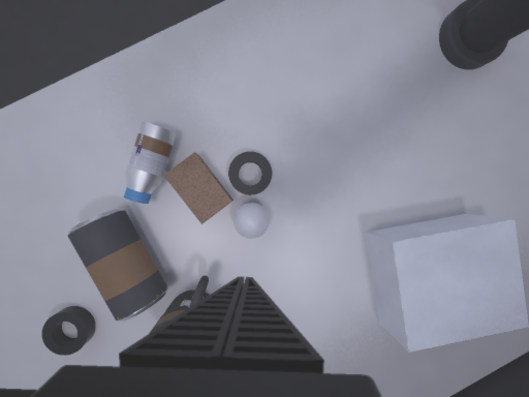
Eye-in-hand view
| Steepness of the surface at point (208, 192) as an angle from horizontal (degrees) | 0 degrees |
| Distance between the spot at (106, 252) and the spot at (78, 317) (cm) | 12.1 centimeters |
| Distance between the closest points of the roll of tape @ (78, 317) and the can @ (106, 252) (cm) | 5.2 centimeters |
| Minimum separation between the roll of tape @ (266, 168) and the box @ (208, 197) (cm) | 1.1 centimeters |
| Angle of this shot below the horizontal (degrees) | 86 degrees |
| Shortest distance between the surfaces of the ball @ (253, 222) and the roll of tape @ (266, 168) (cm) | 1.0 centimeters |
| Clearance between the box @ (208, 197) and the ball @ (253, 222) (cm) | 1.2 centimeters |
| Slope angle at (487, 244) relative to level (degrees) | 0 degrees |
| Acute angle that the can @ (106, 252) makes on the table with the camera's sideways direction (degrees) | 63 degrees |
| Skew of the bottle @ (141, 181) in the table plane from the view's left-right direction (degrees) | 72 degrees |
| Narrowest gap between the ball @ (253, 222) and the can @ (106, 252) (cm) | 11.1 centimeters |
